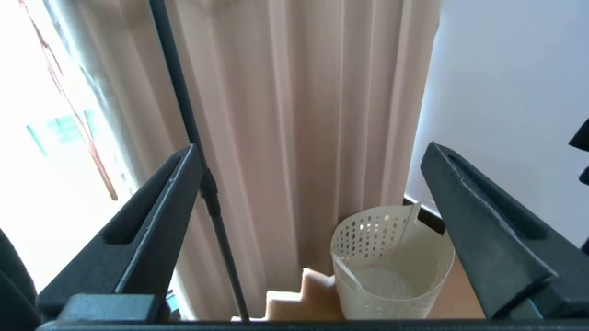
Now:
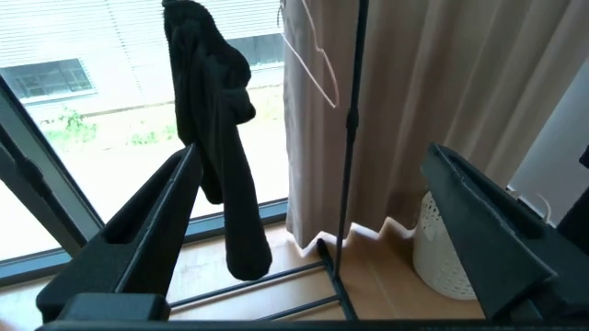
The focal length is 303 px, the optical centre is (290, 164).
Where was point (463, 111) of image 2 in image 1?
[344, 138]
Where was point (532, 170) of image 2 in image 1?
[423, 178]
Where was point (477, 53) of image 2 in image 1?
[338, 76]
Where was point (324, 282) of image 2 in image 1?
out of view
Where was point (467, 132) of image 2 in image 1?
[355, 158]
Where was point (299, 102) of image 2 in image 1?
[140, 171]
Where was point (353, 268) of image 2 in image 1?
out of view
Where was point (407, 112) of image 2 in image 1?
[285, 152]
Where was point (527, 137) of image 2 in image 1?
[410, 148]
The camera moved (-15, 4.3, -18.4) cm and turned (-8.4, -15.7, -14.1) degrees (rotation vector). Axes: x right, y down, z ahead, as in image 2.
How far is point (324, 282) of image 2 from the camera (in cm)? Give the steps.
Match in image 1: out of view, so can't triangulate
Estimated depth: about 129.4 cm
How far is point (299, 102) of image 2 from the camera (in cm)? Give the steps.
Match in image 1: (140, 171)
Lens distortion: small
With the camera's turn undone = (140, 171) rotated by (8.4, 15.7, 14.1) degrees = (239, 103)
Parallax in x = 239 - 299 = -60 px
Pixels from centre = 239 - 290 = -51 px
Depth = (focal length * move right - pixels from centre * move ahead) / parallax = (303 * (-15) - (-51) * (-18.4)) / (-60) = (-4545 - 938.4) / (-60) = -5483.4 / (-60) = 91.4 cm
